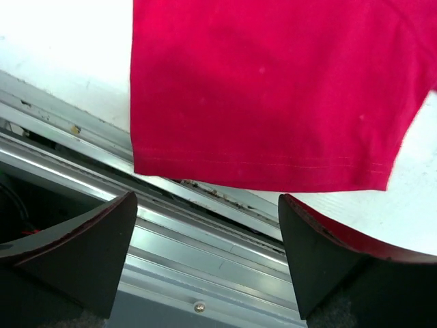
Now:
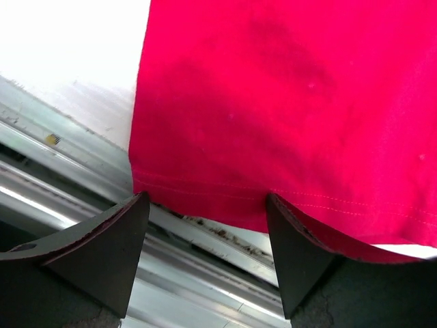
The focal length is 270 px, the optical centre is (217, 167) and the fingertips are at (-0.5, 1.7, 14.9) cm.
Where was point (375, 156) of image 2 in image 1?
[322, 121]
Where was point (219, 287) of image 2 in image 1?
[215, 235]
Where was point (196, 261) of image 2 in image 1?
[196, 216]
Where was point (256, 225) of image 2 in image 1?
[240, 184]
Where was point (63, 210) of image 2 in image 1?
[90, 182]
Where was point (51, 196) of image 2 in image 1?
[80, 172]
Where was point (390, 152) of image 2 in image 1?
[334, 116]
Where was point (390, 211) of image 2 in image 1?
[342, 164]
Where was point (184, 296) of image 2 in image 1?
[187, 243]
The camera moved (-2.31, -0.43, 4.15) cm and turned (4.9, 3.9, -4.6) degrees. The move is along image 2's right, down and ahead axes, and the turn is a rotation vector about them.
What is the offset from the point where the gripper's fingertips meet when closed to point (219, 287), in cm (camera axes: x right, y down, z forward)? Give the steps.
Match in image 1: (215, 235)
Lens distortion: small
Without the rotation = (215, 235) rotated by (-4.9, -3.9, 4.6) degrees = (190, 259)
Shift in x = 190 - 219 = -29 px
Pixels from centre = 190 - 217 = -27 px
Depth = (focal length × move right - pixels from centre × move ahead) / shift = (270 × (-2.31) - (-27) × 4.15) / (-29) = (-623.7 - (-112.05)) / (-29) = -511.65 / (-29) = 17.6 cm
Right of the camera = (x - centre x) × depth / focal length = (219 - 217) × 17.6 / 270 = 0.1 cm
Down from the camera = (y - centre y) × depth / focal length = (287 - 167) × 17.6 / 270 = 7.8 cm
Offset = (right, down, depth) - fingertips = (0.1, 7.8, 17.6) - (-0.5, 1.7, 14.9) = (0.6, 6.1, 2.7) cm
Between the fingers? no
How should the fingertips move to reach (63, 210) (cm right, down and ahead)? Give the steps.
Match in image 1: (90, 182)
Lens distortion: small
Without the rotation = (90, 182) rotated by (-4.9, -3.9, 4.6) degrees = (64, 195)
Shift in y = 195 - 210 = -15 px
Pixels from centre = 195 - 167 = 28 px
Depth = (focal length × move down - pixels from centre × move ahead) / shift = (270 × (-0.43) - 28 × 4.15) / (-15) = (-116.1 - 116.2) / (-15) = -232.3 / (-15) = 15.5 cm
Right of the camera = (x - centre x) × depth / focal length = (63 - 217) × 15.5 / 270 = -8.8 cm
Down from the camera = (y - centre y) × depth / focal length = (210 - 167) × 15.5 / 270 = 2.5 cm
Offset = (right, down, depth) - fingertips = (-8.8, 2.5, 15.5) - (-0.5, 1.7, 14.9) = (-8.3, 0.8, 0.6) cm
Between the fingers? no
